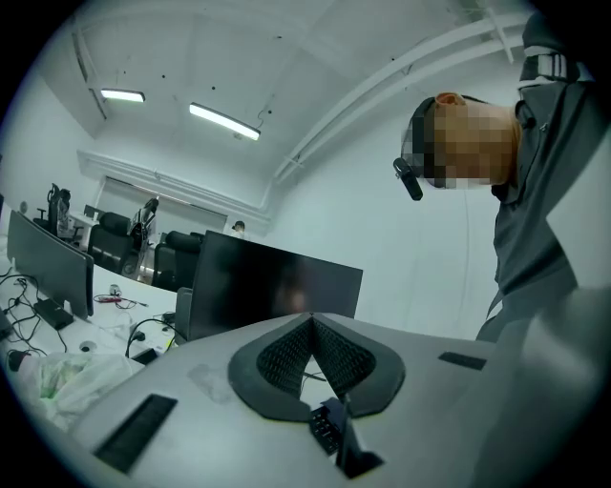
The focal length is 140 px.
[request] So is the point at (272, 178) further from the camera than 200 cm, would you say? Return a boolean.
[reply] True
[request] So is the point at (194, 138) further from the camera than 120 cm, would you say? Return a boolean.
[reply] True
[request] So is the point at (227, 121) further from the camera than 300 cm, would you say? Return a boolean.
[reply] False
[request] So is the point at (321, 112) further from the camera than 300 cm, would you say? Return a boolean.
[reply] False
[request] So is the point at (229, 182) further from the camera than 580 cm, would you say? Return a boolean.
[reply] False
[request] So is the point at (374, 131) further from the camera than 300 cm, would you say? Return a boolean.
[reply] False
